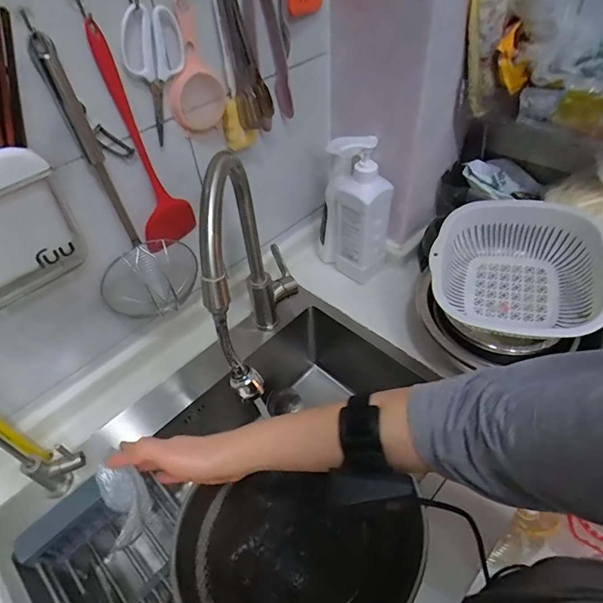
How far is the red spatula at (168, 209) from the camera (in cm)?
55.1
